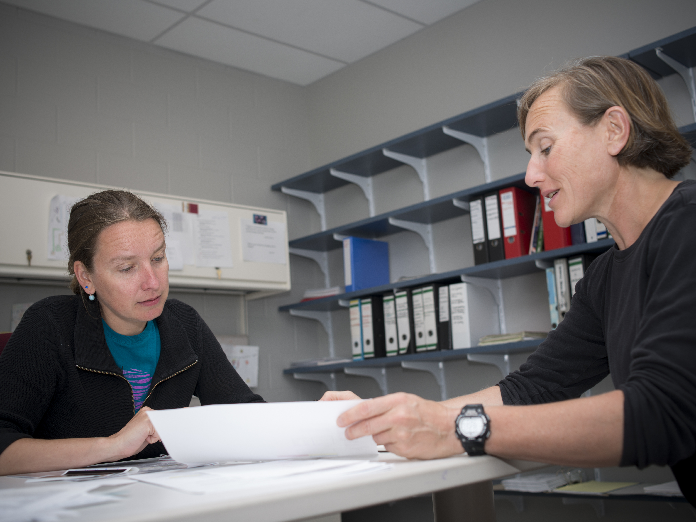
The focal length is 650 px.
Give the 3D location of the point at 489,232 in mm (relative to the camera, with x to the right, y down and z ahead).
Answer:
(590, -118, 2730)

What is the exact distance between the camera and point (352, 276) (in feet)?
10.7

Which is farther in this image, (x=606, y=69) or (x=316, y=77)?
(x=316, y=77)

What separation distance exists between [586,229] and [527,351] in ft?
2.08

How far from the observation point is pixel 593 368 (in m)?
1.24

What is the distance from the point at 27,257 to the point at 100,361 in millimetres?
1227

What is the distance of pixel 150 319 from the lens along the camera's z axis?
5.22ft

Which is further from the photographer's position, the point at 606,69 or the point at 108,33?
the point at 108,33

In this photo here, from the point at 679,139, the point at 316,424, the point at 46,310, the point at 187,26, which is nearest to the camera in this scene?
the point at 316,424

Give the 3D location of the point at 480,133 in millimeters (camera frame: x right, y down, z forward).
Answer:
(615, -594, 3033)

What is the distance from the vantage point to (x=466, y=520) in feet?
3.52

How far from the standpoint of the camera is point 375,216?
3187 mm

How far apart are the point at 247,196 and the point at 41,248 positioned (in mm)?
1346

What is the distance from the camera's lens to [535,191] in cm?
270

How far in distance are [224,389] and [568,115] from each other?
1.07m

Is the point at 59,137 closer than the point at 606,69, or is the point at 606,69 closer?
the point at 606,69

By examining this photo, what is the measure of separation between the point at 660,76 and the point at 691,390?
80.3 inches

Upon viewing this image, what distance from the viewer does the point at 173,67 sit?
3.51m

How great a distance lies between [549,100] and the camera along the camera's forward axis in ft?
4.01

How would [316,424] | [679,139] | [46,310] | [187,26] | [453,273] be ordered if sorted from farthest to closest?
[187,26] > [453,273] > [46,310] > [679,139] > [316,424]

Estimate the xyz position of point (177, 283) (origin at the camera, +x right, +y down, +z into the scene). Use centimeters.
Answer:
(-76, 10, 288)

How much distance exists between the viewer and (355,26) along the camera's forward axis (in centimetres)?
336

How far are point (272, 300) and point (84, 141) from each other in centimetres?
127
